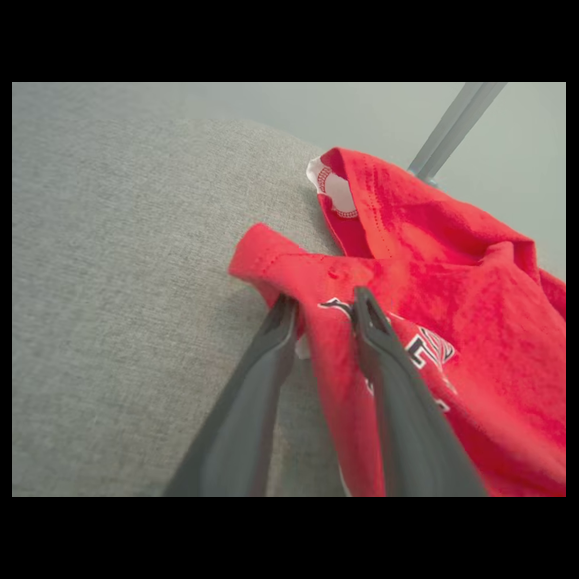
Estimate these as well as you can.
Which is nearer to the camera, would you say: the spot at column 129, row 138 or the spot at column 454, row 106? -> the spot at column 129, row 138
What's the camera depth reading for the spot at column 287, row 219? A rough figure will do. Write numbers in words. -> eighteen centimetres
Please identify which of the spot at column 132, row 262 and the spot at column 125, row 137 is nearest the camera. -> the spot at column 132, row 262
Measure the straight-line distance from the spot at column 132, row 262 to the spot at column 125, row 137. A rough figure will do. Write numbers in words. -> ten centimetres
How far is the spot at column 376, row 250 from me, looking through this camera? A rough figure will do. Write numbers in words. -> seventeen centimetres
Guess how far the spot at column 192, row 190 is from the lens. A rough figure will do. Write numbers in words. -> seventeen centimetres
